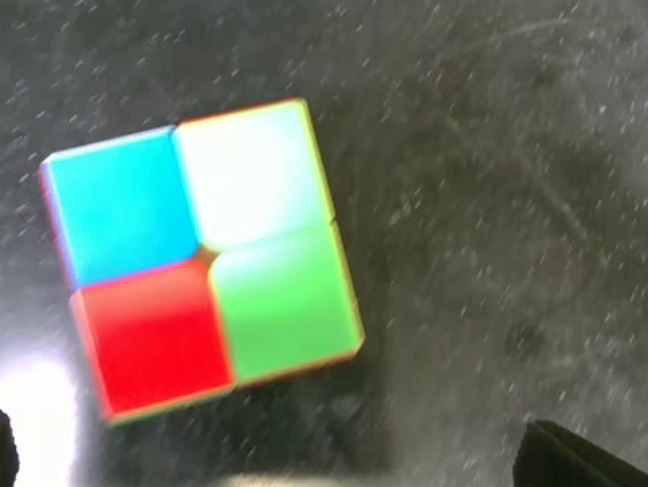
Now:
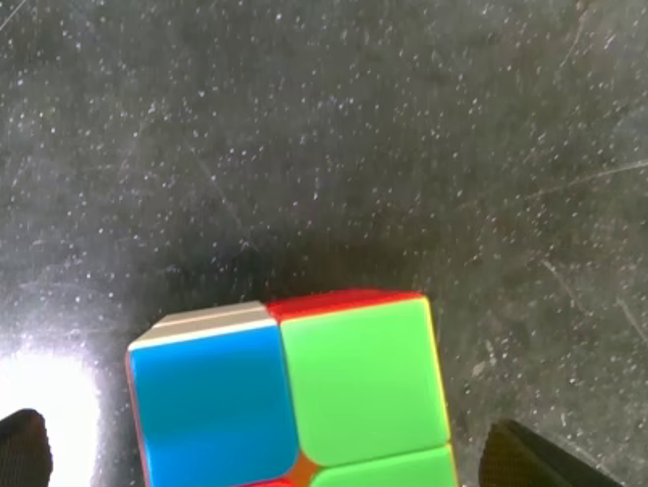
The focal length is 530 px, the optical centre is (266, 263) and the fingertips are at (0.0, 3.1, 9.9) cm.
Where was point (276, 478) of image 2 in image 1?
[181, 262]
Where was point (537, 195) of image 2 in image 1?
[436, 61]
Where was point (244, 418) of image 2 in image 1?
[150, 212]
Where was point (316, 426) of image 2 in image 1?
[213, 215]
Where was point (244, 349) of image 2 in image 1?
[146, 154]
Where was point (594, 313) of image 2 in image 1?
[494, 163]
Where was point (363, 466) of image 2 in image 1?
[256, 247]
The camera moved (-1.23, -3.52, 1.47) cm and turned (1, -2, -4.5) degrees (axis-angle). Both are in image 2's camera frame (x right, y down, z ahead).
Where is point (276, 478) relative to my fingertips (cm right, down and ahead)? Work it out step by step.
Match in image 1: (181, 262)
Lens distortion: small
Corrected for the turn = (181, 262) rotated by (-1, 2, 4.5) degrees = (200, 265)
Parallax in y = 265 - 478 = -213 px
Pixels from centre = 265 - 263 = 2 px
Depth = (focal length · move down - pixels from centre · move ahead) / parallax = (530 · (-3.52) - 2 · 1.47) / (-213) = (-1865.6 - 2.94) / (-213) = -1868.54 / (-213) = 8.8 cm
Right of the camera = (x - centre x) · depth / focal length = (276 - 266) · 8.8 / 530 = 0.2 cm
Down from the camera = (y - centre y) · depth / focal length = (478 - 263) · 8.8 / 530 = 3.6 cm
Offset = (right, down, depth) - fingertips = (0.2, 3.6, 8.8) - (0.0, 3.1, 9.9) = (0.2, 0.5, -1.1) cm
Between the fingers? yes
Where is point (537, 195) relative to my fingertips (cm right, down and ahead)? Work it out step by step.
Match in image 1: (436, 61)
Lens distortion: small
Corrected for the turn = (436, 61) rotated by (-1, 2, 4.5) degrees = (471, 84)
Parallax in y = 84 - 195 = -111 px
Pixels from centre = 84 - 263 = -179 px
Depth = (focal length · move down - pixels from centre · move ahead) / parallax = (530 · (-3.52) - (-179) · 1.47) / (-111) = (-1865.6 - (-263.13)) / (-111) = -1602.47 / (-111) = 14.4 cm
Right of the camera = (x - centre x) · depth / focal length = (537 - 266) · 14.4 / 530 = 7.4 cm
Down from the camera = (y - centre y) · depth / focal length = (195 - 263) · 14.4 / 530 = -1.8 cm
Offset = (right, down, depth) - fingertips = (7.4, -1.8, 14.4) - (0.0, 3.1, 9.9) = (7.4, -4.9, 4.5) cm
Between the fingers? no
